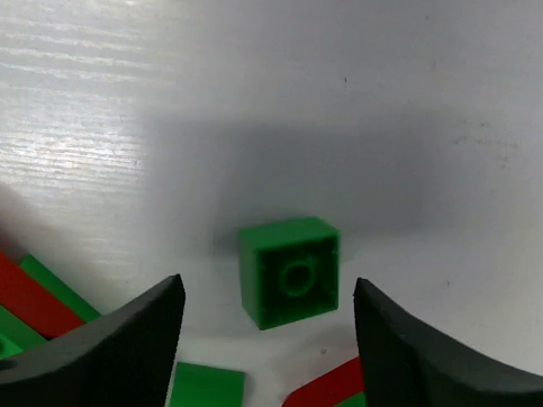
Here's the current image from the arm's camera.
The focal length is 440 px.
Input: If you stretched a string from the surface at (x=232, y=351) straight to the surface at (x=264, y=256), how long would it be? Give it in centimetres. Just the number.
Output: 6.7
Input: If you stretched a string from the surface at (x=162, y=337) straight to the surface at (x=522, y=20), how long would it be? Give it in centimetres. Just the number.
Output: 15.1
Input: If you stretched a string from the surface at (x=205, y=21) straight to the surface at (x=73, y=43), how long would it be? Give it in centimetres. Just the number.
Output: 4.0
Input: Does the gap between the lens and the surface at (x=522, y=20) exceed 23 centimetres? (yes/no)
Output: No.
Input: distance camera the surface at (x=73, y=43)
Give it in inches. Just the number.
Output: 5.4
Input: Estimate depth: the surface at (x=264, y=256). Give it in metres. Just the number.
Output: 0.150
